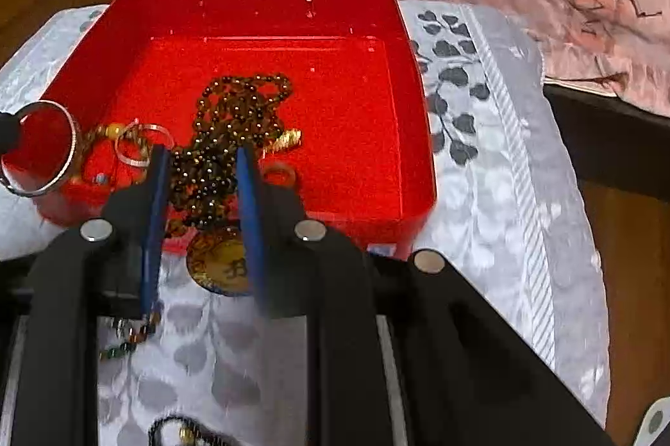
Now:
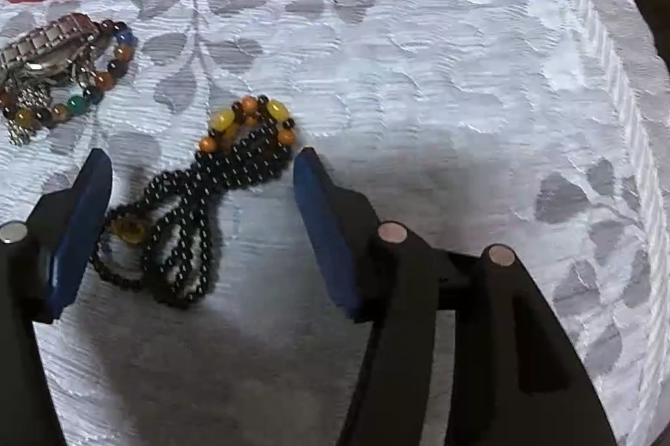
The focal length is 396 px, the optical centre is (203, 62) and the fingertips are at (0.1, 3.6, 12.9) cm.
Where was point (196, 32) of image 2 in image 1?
[210, 308]
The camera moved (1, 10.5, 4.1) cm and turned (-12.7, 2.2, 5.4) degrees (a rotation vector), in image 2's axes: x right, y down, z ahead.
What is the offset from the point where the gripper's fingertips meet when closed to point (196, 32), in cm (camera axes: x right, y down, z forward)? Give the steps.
Same point in image 1: (210, 308)
Lens distortion: too large to triangulate
Depth ≈ 17.3 cm
Right of the camera = (x - centre x) · depth / focal length = (196 - 203) · 17.3 / 396 = -0.3 cm
Down from the camera = (y - centre y) · depth / focal length = (32 - 62) · 17.3 / 396 = -1.3 cm
From the fingertips = (right, down, depth) - fingertips = (-0.3, -1.3, 17.3) - (0.1, 3.6, 12.9) = (-0.4, -4.9, 4.4) cm
Between the fingers? no
